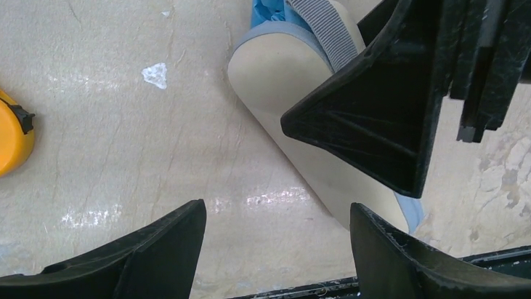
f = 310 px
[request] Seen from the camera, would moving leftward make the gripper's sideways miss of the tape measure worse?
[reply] No.
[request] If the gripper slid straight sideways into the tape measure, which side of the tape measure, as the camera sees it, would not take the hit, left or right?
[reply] Left.
